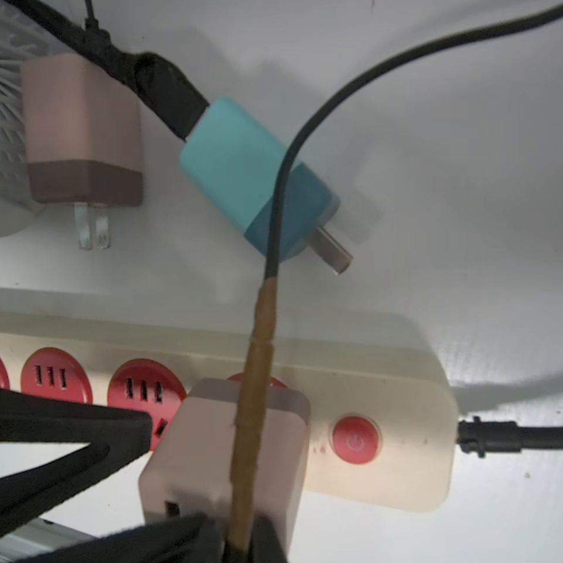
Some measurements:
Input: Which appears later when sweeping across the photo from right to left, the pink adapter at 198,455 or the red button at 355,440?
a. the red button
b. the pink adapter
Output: b.
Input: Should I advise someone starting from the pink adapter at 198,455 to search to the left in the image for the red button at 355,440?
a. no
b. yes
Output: a.
